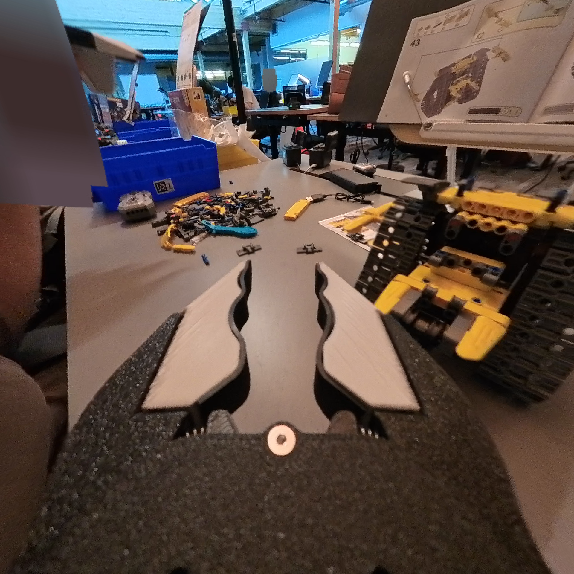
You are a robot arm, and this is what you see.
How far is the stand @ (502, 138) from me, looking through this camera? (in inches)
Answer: 11.0
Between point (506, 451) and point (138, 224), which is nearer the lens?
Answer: point (506, 451)
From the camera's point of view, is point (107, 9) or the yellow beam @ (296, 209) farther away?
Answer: point (107, 9)
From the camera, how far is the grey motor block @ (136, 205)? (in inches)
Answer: 18.5
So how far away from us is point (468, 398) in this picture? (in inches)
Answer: 7.1
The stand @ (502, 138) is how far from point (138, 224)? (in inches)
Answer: 22.9
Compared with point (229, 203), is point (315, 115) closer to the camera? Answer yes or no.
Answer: no
